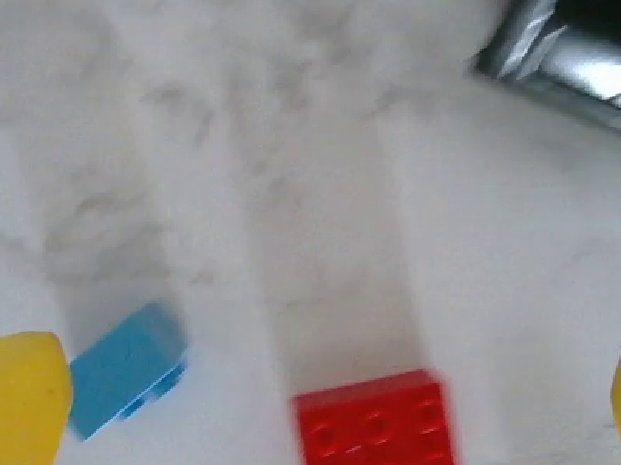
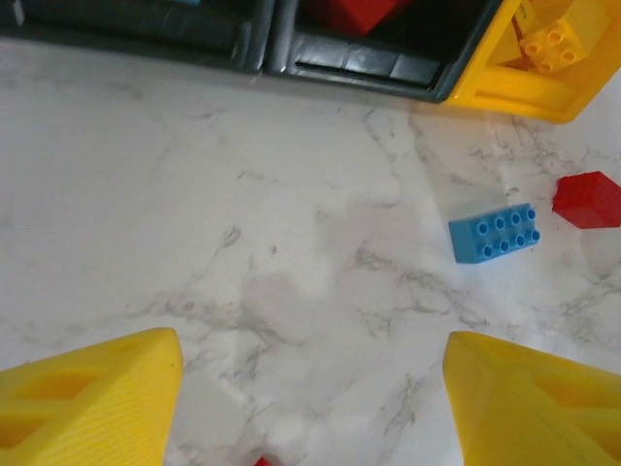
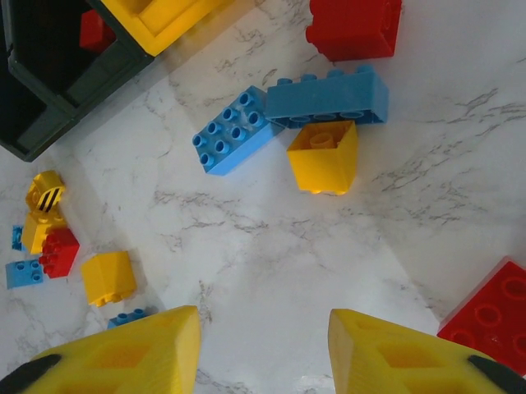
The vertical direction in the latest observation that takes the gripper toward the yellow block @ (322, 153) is up.
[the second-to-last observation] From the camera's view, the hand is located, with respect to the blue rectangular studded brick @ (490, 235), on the left.
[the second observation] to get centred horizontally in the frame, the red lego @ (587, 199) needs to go left.
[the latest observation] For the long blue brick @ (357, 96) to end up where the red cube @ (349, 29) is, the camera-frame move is 0 centimeters left, 4 centimeters up and 0 centimeters forward.
